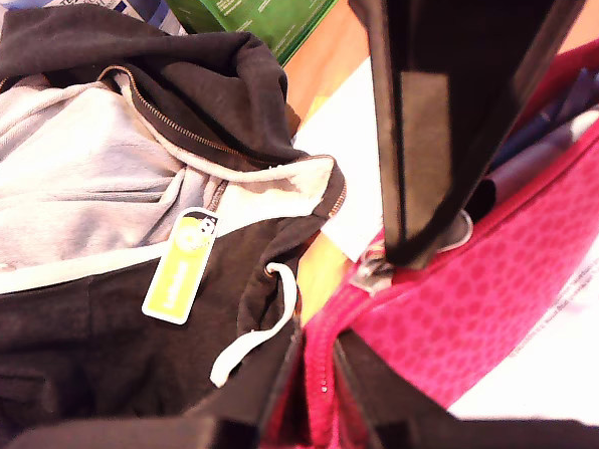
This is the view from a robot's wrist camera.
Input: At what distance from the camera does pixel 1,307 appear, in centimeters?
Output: 31.2 centimeters.
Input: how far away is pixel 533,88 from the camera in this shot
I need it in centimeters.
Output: 10.1 centimeters.
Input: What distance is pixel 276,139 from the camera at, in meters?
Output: 0.394 meters.
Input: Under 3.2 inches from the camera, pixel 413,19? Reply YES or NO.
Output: NO.
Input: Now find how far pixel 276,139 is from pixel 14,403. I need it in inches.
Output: 10.8 inches.
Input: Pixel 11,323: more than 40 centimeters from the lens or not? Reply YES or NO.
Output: NO.
